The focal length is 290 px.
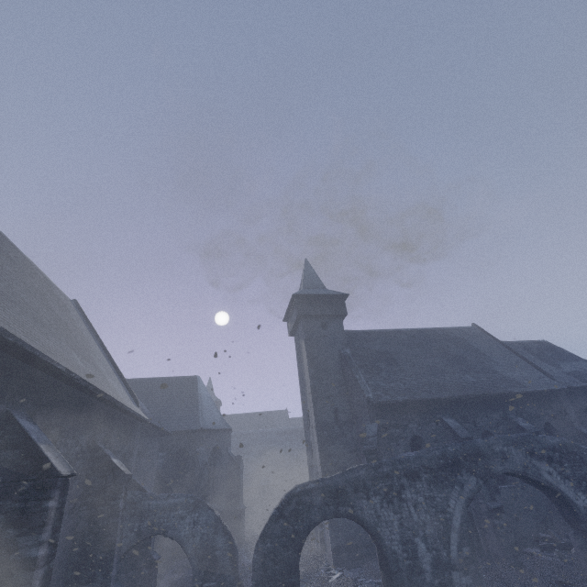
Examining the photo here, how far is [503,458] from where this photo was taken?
1165cm

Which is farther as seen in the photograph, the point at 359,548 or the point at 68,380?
the point at 359,548

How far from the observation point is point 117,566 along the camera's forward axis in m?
8.26

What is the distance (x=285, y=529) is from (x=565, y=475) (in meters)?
11.1

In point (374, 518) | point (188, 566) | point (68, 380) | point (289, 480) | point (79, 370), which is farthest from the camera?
point (289, 480)

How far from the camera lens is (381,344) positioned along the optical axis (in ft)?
71.1

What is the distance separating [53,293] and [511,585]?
806 inches

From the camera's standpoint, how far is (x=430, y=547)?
1006 cm

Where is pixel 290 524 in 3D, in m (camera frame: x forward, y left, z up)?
(10.02, 0.11, -7.88)

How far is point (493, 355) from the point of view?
2142cm

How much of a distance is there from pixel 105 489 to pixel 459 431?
1575 centimetres

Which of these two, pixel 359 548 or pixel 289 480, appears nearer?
pixel 359 548

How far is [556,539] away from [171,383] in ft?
84.0

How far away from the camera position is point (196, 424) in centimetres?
2175

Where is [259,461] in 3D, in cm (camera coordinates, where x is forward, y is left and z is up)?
(3547, 416, -2034)

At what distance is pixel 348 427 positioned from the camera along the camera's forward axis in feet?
58.1

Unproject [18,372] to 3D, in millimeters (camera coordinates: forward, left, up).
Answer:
(6074, 5685, -1642)

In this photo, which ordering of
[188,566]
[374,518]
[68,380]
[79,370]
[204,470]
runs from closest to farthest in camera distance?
[68,380], [79,370], [374,518], [188,566], [204,470]

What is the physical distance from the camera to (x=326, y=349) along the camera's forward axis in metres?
20.1

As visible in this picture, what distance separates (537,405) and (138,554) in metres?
22.1

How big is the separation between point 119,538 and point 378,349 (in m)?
17.0

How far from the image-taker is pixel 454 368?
19609mm

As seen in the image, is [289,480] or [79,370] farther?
[289,480]
